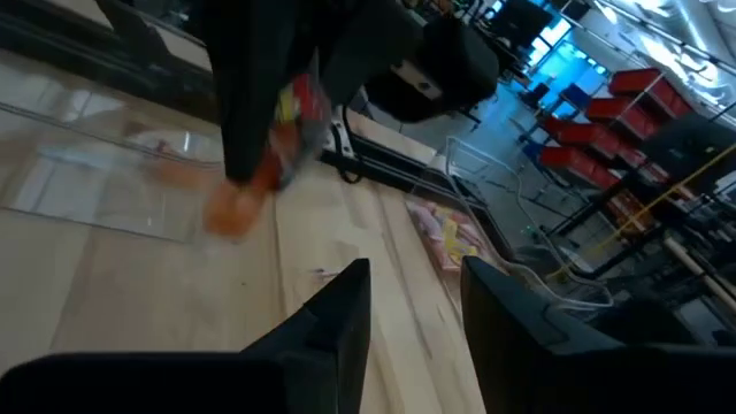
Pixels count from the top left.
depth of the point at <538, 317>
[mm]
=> about 68 mm
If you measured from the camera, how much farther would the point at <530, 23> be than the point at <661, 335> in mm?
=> about 2008 mm
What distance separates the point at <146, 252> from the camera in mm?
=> about 258 mm
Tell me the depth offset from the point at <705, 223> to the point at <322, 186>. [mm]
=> about -1947 mm
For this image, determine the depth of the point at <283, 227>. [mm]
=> about 356 mm
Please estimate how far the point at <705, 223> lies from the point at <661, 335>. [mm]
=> about 945 mm
